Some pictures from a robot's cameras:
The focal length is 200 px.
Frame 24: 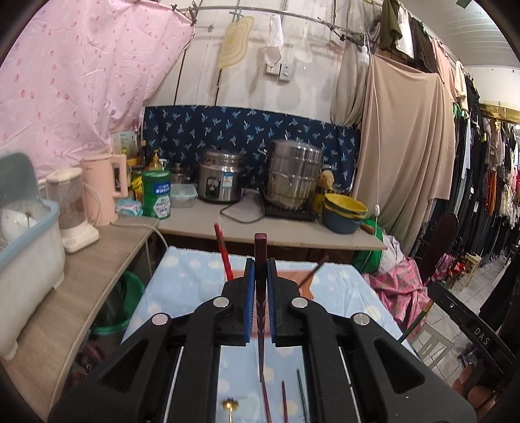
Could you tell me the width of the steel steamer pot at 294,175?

23.8cm

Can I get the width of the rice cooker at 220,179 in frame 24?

21.5cm

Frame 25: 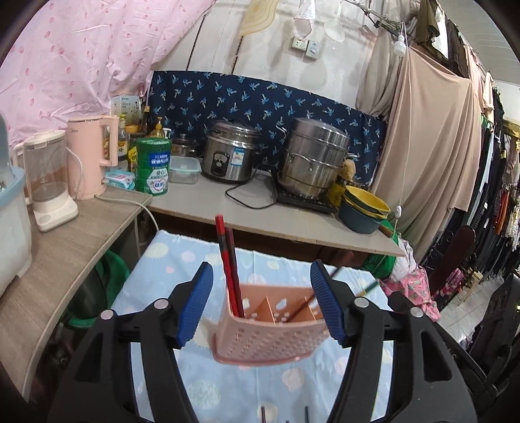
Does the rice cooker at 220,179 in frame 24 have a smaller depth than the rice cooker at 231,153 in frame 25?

no

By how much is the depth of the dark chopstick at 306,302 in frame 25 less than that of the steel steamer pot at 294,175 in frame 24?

61.7cm

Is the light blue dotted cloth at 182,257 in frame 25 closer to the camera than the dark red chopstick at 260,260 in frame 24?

no

